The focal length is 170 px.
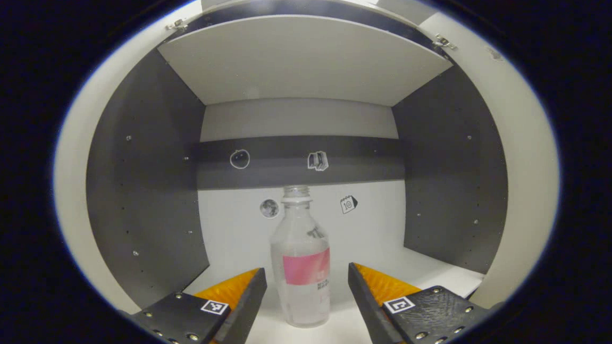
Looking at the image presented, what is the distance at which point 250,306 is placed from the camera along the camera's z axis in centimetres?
7.8

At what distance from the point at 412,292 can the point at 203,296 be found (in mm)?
137

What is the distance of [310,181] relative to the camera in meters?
0.274

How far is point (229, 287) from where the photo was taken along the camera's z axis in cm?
8.6

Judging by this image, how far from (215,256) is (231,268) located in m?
0.039

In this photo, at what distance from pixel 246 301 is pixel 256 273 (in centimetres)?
4.1

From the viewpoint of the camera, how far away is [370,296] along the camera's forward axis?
76mm

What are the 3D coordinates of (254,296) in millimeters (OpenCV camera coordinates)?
(-38, 105, 91)

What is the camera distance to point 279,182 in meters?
0.267

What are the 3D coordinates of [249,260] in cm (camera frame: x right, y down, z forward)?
(-9.8, 17.2, 24.5)

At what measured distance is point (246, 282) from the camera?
0.100m

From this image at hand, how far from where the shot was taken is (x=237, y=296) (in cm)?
8.0

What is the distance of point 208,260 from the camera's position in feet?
0.766

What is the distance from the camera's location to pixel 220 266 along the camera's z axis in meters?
0.232

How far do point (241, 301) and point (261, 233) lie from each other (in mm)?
186

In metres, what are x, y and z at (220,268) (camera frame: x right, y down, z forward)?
(-0.153, 0.196, 0.231)
